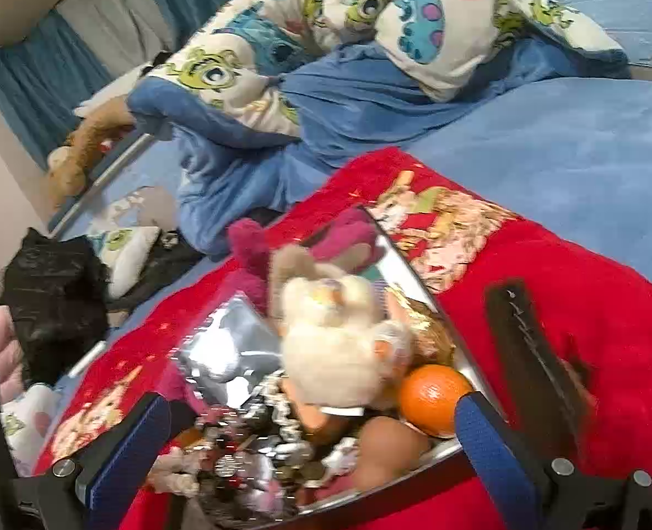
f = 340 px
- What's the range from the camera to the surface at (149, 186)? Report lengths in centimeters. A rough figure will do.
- Approximately 120 centimeters.
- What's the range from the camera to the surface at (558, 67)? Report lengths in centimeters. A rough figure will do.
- Approximately 51 centimeters.
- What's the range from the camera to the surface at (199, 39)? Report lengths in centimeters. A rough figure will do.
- Approximately 72 centimeters.
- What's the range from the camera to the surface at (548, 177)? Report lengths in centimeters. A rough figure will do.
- Approximately 29 centimeters.
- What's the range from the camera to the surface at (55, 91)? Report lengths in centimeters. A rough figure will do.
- Approximately 139 centimeters.
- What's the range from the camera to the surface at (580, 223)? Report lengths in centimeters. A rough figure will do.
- Approximately 22 centimeters.
